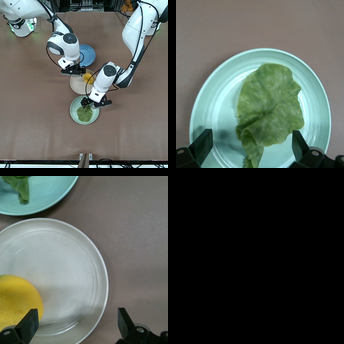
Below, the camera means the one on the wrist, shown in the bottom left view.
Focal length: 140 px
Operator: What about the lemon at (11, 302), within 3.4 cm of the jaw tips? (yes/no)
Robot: no
